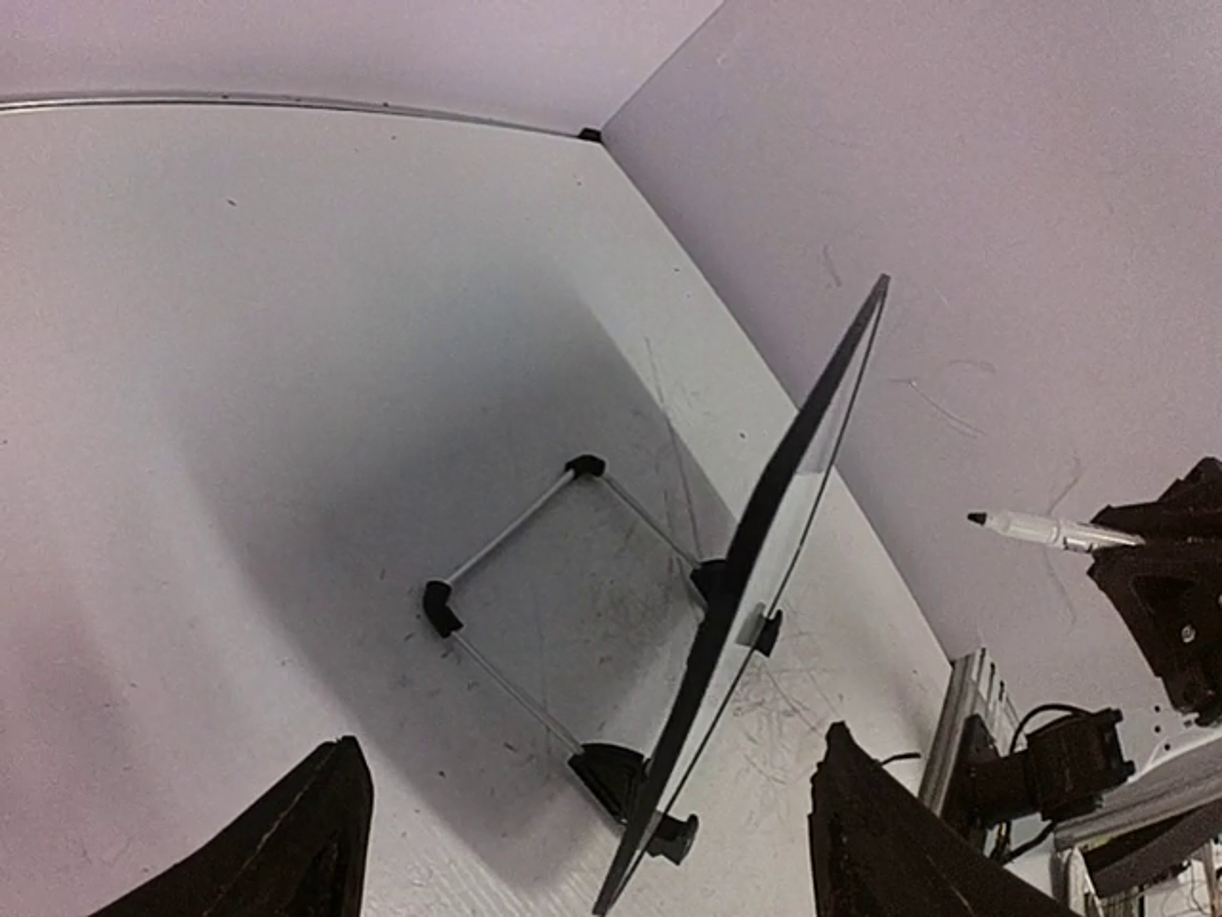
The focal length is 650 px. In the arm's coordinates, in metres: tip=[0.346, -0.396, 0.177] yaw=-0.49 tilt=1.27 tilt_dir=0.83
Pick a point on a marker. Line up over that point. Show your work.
Marker: at (1054, 533)
Going straight down, the gripper lands at: (303, 833)
Error right in the picture ≈ 0.136 m
Error up in the picture ≈ 0.068 m
Picture right, in the arm's axes = (cos(yaw), sin(yaw)) = (cos(-0.49), sin(-0.49)) = (0.882, -0.471)
Picture up, in the arm's axes = (-sin(yaw), cos(yaw)) = (0.471, 0.882)
Move = error right · picture right + error up · picture up = 0.136 · (0.882, -0.471) + 0.068 · (0.471, 0.882) = (0.152, -0.004) m
Target = tip + move = (0.346, -0.396) + (0.152, -0.004) = (0.498, -0.400) m
Distance to move = √(0.152² + (-0.004)²) = 0.152 m
Lined up before the move (within 0.02 m)? 0.152 ≥ 0.02, so no
